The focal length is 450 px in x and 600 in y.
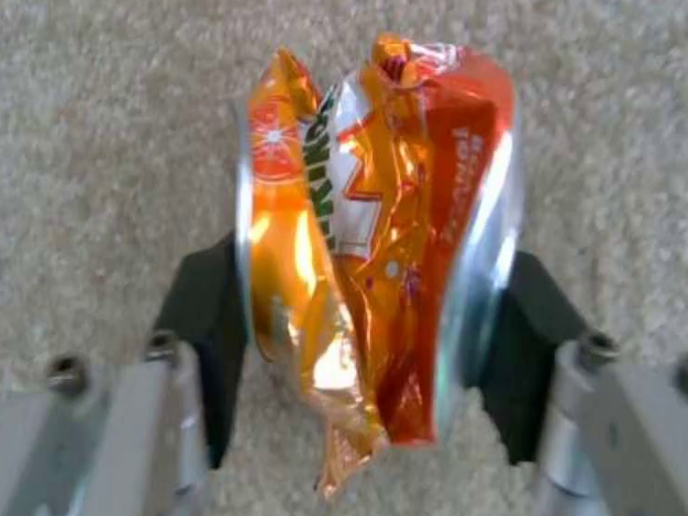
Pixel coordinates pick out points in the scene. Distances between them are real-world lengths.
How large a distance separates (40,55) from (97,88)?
0.027 meters

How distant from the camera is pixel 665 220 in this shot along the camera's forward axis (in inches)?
5.33

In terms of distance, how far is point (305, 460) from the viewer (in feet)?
0.447

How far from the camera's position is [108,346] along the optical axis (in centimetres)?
14.4

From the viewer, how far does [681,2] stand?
14.2 cm

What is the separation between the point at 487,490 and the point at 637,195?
0.260 feet

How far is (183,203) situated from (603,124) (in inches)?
5.31

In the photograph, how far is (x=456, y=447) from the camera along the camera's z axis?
0.134 meters

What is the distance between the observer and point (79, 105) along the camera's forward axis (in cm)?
15.5

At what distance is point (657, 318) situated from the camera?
0.133 m

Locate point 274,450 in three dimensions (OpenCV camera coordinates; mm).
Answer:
(-22, 45, 137)

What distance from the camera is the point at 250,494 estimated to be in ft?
0.445

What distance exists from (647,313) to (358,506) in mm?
94

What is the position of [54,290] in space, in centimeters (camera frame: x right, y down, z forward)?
(-10.2, 0.9, 14.8)
